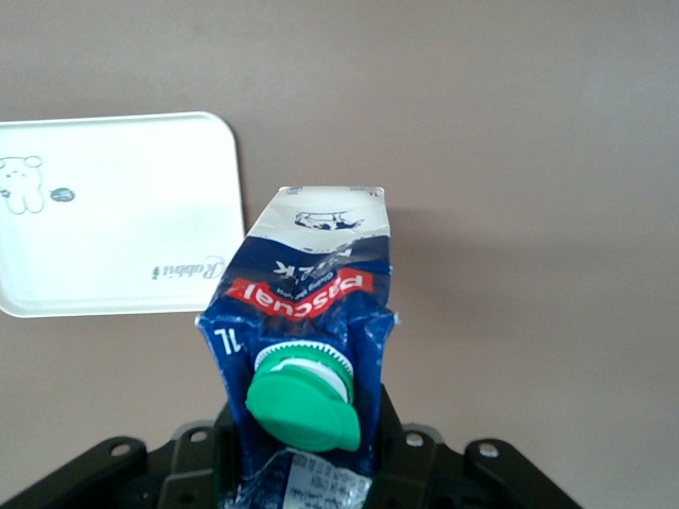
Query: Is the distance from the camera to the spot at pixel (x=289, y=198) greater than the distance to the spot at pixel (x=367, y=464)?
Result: yes
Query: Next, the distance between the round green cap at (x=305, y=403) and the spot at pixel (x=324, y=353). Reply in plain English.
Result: Straight-line distance, the round green cap at (x=305, y=403) to the spot at pixel (x=324, y=353): 0.6 inches.
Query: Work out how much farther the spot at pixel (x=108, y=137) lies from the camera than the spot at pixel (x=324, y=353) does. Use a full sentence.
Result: The offset in depth of the spot at pixel (x=108, y=137) relative to the spot at pixel (x=324, y=353) is 12.7 inches.
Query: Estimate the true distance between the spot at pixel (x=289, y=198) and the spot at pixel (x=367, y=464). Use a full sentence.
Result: The real-world distance between the spot at pixel (x=289, y=198) and the spot at pixel (x=367, y=464) is approximately 6.2 inches.
